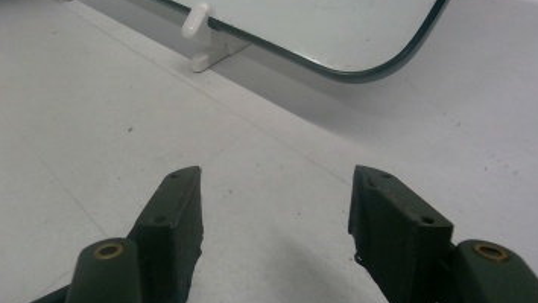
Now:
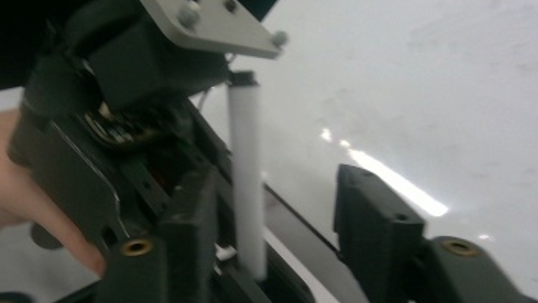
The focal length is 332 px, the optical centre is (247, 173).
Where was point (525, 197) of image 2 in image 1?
out of view
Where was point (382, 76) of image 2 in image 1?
out of view
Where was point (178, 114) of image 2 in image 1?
out of view
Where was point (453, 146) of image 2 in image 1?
out of view
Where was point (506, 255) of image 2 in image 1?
out of view
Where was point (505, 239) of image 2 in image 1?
out of view
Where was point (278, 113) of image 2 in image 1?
out of view
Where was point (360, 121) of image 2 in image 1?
out of view
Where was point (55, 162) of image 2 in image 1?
out of view
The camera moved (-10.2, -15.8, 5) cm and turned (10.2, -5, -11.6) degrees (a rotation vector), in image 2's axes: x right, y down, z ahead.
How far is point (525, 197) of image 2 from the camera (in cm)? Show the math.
Same point in image 1: out of view, so can't triangulate
Depth by eye ≈ 17.1 cm
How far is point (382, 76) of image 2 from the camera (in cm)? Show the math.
Same point in image 1: out of view, so can't triangulate
Depth by eye ≈ 23.4 cm
